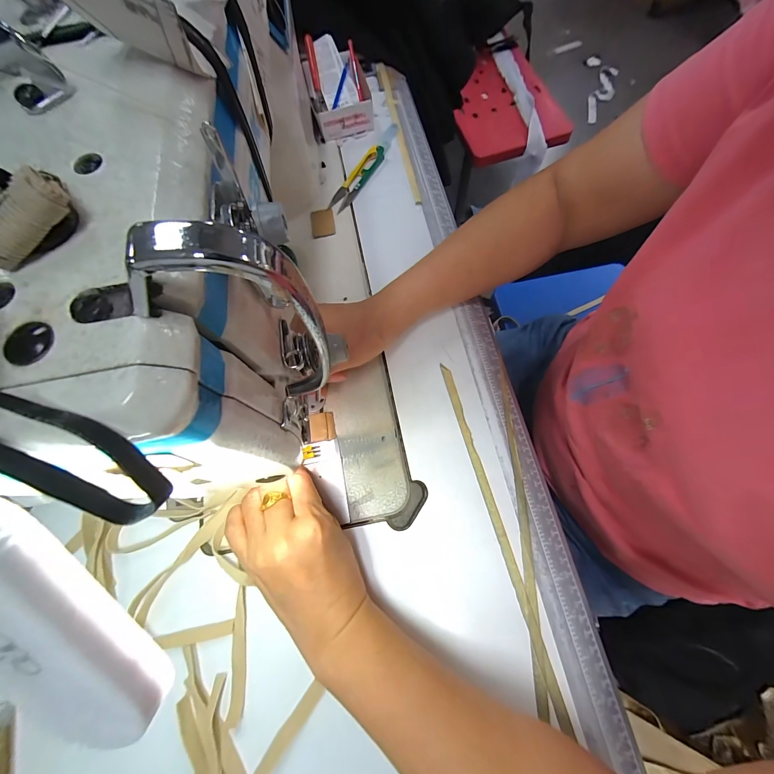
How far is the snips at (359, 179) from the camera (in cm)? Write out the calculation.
Edges: (379, 145), (331, 209)
True span ≈ 9.5 cm
Apparent span = √((379 - 331)² + (209 - 145)²) = 80 px
Focal length ≈ 330 px
Depth = focal length × true span / apparent span = 330 × 9.5 / 80 = 39.2 cm
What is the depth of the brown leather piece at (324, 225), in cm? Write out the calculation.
Edges: (320, 209), (325, 237)
True span ≈ 3.2 cm
Apparent span = √((325 - 320)² + (237 - 209)²) = 28 px
Depth = focal length × true span / apparent span = 330 × 3.2 / 28 = 37.7 cm
